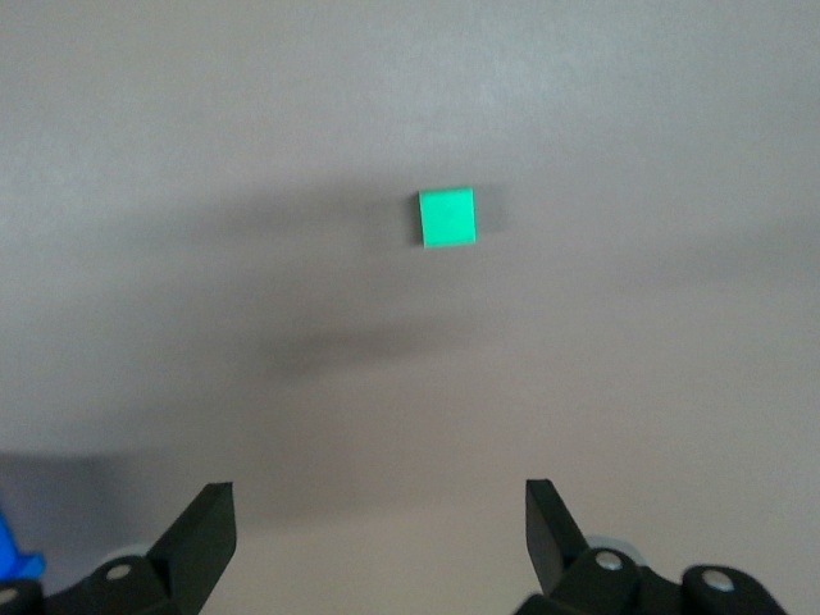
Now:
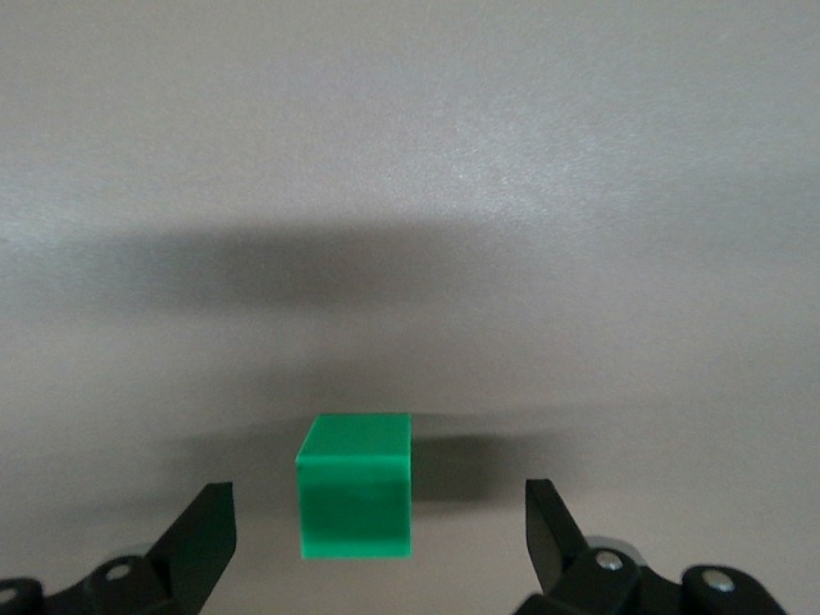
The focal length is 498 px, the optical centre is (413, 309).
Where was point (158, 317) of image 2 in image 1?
[339, 142]
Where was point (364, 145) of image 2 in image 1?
[439, 37]
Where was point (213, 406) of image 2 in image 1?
[369, 189]
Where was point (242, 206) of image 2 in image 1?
[379, 77]
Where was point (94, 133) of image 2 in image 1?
[301, 45]
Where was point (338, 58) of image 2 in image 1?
out of view
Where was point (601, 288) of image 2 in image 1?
[566, 104]
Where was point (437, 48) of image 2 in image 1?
out of view
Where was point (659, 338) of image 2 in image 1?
[598, 129]
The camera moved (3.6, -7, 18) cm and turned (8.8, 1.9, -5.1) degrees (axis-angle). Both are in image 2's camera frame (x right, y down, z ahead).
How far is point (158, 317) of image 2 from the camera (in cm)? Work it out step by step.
In image 1: (339, 142)
Lens distortion: small
Corrected for the turn = (339, 142) rotated by (-8.8, -1.9, 5.1) degrees = (337, 217)
Disparity in x = 337 - 158 = 179 px
Pixels from centre = 337 - 413 = -76 px
Depth = (focal length * move right - pixels from centre * move ahead) / disparity = (498 * 3.6 - (-76) * 18) / 179 = (1792.8 - (-1368)) / 179 = 3160.8 / 179 = 17.7 cm
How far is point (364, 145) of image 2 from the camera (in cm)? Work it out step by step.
In image 1: (439, 37)
Lens distortion: small
Corrected for the turn = (439, 37) rotated by (-8.8, -1.9, 5.1) degrees = (440, 132)
Disparity in x = 440 - 364 = 76 px
Pixels from centre = 440 - 413 = 27 px
Depth = (focal length * move right - pixels from centre * move ahead) / disparity = (498 * 3.6 - 27 * 18) / 76 = (1792.8 - 486) / 76 = 1306.8 / 76 = 17.2 cm
